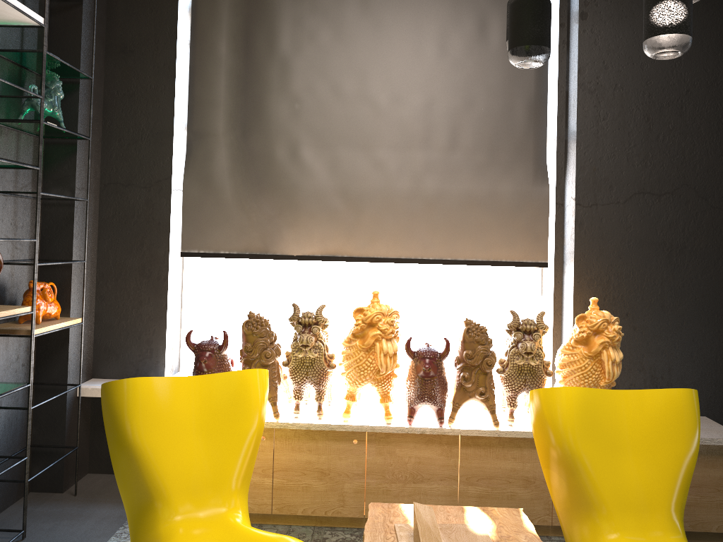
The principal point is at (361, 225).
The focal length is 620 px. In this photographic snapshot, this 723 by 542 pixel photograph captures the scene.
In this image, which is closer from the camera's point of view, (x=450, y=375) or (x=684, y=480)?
(x=684, y=480)

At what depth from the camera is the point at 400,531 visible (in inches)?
93.8

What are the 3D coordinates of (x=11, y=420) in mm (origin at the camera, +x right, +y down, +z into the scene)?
(-1807, 1005, 3226)

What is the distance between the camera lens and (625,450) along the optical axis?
236cm

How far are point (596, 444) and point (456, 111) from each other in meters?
2.06

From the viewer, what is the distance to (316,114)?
372 centimetres

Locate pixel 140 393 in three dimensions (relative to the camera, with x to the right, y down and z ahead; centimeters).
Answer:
(-81, 62, 230)

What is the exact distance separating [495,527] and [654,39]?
71.1 ft

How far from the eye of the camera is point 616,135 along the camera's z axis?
3.46 metres

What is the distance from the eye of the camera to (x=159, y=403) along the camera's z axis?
2345 mm

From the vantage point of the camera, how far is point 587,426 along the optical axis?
2.33m

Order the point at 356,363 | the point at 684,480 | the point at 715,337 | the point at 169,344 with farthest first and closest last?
the point at 169,344 > the point at 715,337 > the point at 356,363 > the point at 684,480

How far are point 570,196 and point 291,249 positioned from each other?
1.64 metres

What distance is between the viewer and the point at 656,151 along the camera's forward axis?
11.3 feet

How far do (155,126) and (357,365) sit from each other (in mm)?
1913

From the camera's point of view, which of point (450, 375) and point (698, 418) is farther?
point (450, 375)

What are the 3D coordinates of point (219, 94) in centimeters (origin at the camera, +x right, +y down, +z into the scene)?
(-85, -79, 375)

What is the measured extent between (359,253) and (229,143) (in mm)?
1023

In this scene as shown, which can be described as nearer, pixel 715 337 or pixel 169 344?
pixel 715 337

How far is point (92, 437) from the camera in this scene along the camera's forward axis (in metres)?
3.71

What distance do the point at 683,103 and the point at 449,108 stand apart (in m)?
1.28

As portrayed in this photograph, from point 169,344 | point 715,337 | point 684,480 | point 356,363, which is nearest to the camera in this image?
point 684,480

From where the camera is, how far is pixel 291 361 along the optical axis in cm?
310
